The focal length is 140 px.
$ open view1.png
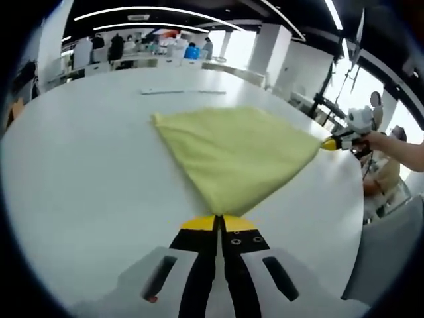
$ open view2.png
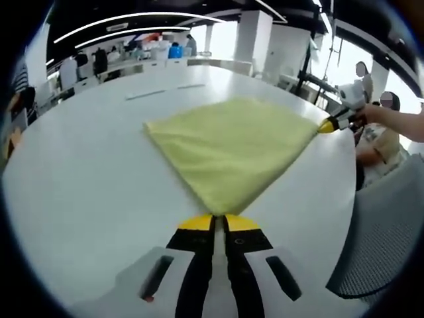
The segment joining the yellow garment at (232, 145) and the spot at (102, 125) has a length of 29.0 cm.
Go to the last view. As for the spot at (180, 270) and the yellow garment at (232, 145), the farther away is the yellow garment at (232, 145).
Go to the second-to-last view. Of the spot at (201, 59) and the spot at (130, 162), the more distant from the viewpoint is the spot at (201, 59).
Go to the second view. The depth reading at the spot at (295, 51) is 286.1 cm.
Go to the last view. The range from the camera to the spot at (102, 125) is 23.3 cm.
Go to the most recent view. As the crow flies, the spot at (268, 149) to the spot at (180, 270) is 20.9 cm.
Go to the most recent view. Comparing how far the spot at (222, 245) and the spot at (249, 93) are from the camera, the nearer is the spot at (222, 245).
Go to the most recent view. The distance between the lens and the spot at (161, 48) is 164.9 cm.
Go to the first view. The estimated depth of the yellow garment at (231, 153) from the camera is 19.8 cm.
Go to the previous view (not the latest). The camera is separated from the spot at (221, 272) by 8.6 cm.
